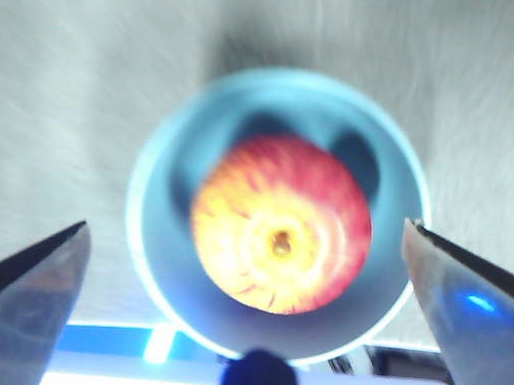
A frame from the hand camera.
The apple is approximately 0.073 metres in width.
Along the camera's viewing axis, the apple is 0.180 metres out.
The z-distance from the camera to the blue bowl is 0.201 metres.
